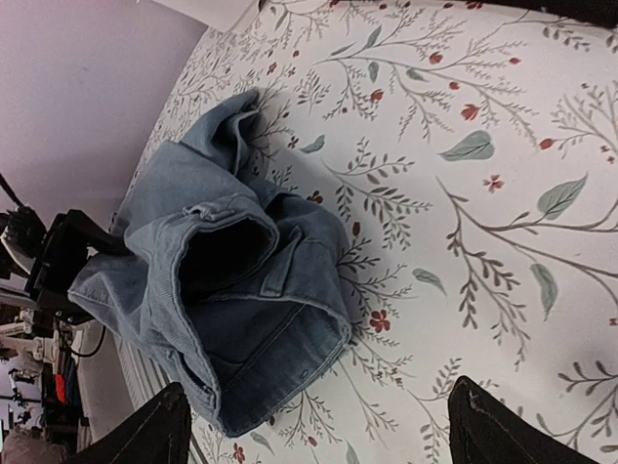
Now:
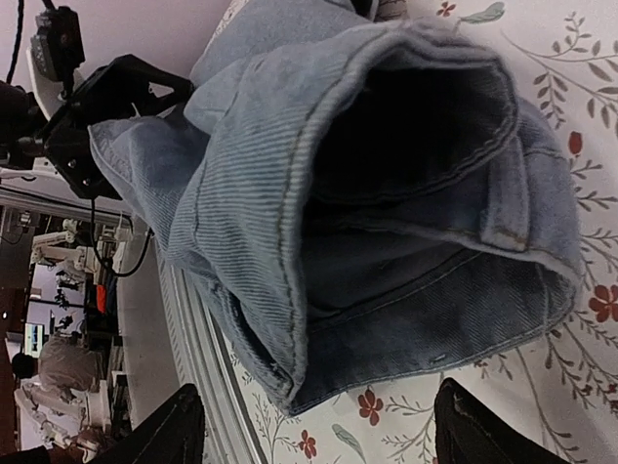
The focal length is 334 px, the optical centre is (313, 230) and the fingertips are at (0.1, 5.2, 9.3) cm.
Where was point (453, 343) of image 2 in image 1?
[307, 362]
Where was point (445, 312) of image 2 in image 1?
[296, 345]
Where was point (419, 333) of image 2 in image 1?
[288, 363]
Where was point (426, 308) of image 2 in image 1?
[285, 345]
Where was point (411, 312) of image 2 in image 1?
[278, 350]
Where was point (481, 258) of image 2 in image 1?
[303, 308]
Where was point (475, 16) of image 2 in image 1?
[308, 147]
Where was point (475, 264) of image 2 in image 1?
[302, 312]
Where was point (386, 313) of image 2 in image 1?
[266, 355]
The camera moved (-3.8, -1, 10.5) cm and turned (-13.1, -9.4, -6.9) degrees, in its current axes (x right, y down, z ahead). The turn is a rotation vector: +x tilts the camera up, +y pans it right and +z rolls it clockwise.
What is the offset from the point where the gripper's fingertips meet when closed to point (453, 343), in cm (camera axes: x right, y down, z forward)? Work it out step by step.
Same point in image 1: (307, 362)
Lens distortion: too large to triangulate
Depth ≈ 12.3 cm
Right of the camera ≈ 5.7 cm
Down from the camera ≈ 4.6 cm
From the fingertips = (right, down, depth) - fingertips = (5.7, 4.6, 12.3) - (0.1, 5.2, 9.3) = (5.6, -0.6, 3.0) cm
Between the fingers? no
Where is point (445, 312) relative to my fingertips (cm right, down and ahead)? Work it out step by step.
Same point in image 1: (296, 345)
Lens distortion: too large to triangulate
Depth ≈ 12.7 cm
Right of the camera ≈ 5.4 cm
Down from the camera ≈ 3.3 cm
From the fingertips = (right, down, depth) - fingertips = (5.4, 3.3, 12.7) - (0.1, 5.2, 9.3) = (5.3, -1.9, 3.4) cm
Between the fingers? no
